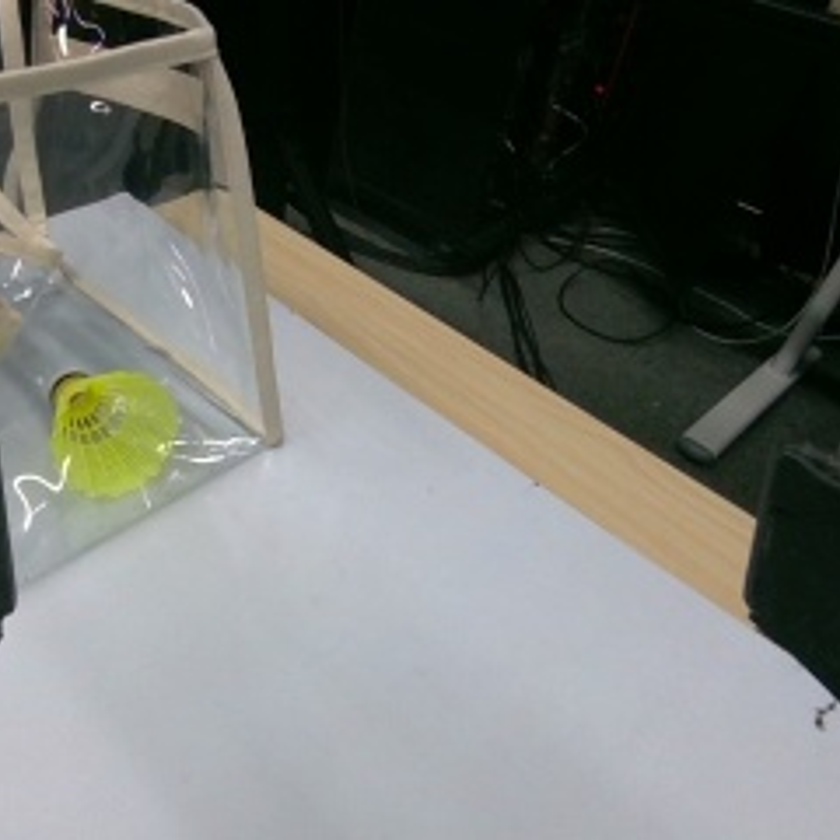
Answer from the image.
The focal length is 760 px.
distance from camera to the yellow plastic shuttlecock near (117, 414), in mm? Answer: 392
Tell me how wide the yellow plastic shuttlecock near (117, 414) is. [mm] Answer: 61
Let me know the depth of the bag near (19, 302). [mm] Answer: 380
